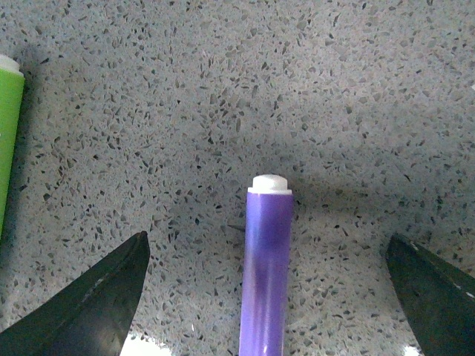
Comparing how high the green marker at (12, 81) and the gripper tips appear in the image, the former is higher.
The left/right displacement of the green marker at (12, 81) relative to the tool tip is 9cm to the left.
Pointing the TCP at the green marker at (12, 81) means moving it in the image up.
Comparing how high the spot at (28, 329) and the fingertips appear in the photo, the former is lower.
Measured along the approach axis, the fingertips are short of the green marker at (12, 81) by 4cm.
